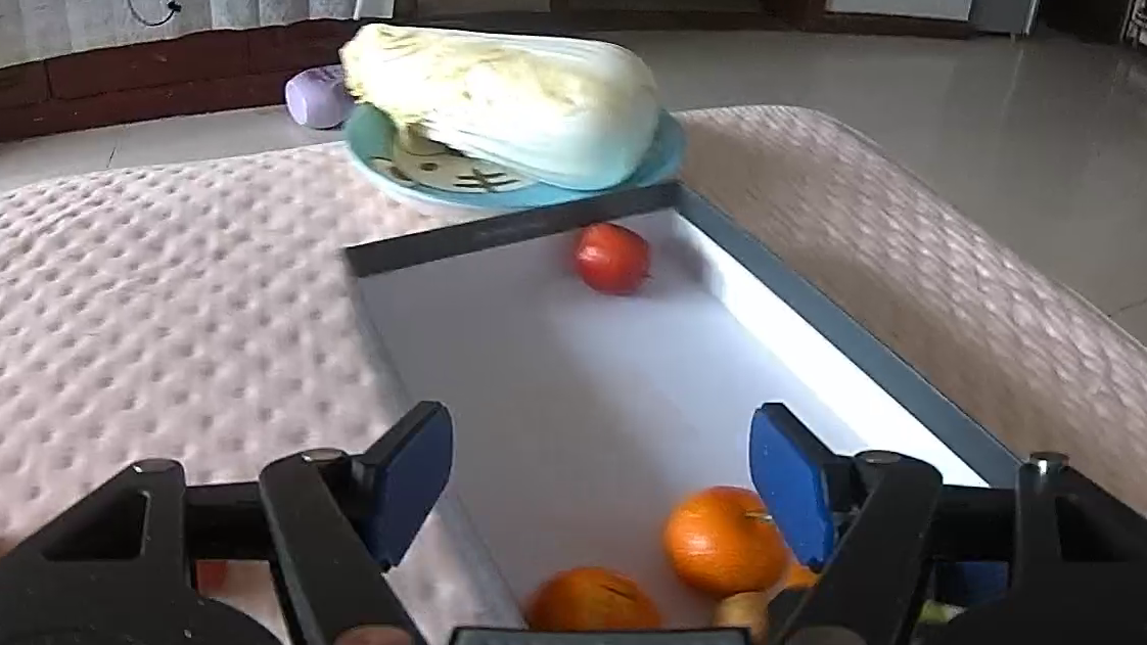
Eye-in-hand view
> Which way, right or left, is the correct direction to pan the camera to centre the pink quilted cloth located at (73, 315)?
left
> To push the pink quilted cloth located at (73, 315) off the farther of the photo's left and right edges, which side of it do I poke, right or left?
left
